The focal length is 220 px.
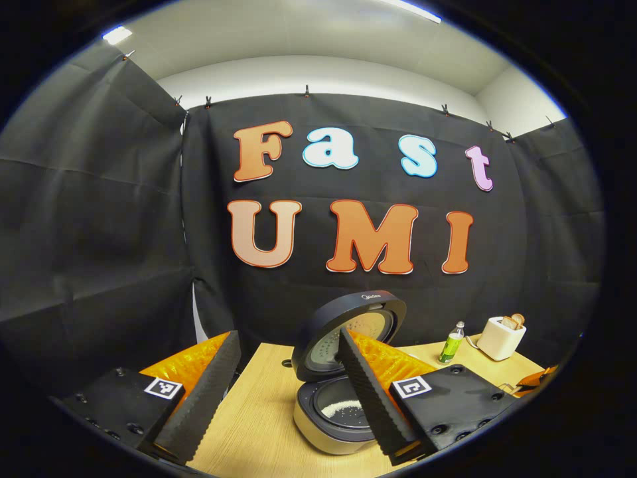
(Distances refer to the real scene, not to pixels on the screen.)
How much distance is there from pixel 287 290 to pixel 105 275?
0.728 metres

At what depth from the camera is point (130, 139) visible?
47.7 centimetres

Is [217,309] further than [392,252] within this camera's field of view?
Yes

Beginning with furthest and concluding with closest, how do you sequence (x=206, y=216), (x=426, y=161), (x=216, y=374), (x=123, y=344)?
(x=206, y=216), (x=426, y=161), (x=123, y=344), (x=216, y=374)

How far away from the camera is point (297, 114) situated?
2.841 feet

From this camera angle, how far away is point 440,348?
72.3 cm

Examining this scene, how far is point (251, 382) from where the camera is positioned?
51.1cm

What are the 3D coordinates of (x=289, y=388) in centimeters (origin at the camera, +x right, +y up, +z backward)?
(-6.6, -52.6, -50.5)

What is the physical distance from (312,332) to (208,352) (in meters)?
0.229

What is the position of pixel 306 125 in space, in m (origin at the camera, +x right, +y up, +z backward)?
(-0.037, 0.600, -0.865)

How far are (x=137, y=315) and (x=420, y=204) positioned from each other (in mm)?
1224

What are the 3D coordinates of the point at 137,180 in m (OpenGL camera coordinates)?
(-0.677, 0.264, -0.564)

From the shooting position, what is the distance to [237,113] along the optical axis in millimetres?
877

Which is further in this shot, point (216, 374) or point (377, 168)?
point (377, 168)

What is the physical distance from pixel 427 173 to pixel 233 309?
47.49 inches

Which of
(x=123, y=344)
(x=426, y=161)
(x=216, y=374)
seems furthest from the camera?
(x=426, y=161)

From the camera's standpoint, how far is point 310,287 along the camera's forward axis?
87.9 cm

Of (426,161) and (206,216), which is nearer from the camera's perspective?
(426,161)

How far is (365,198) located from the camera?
853 millimetres

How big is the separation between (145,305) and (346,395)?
2.474ft

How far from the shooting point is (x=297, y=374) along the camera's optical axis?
1.131 feet

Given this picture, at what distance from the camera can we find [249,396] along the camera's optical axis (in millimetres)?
428

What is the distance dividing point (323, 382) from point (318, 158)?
2.952ft
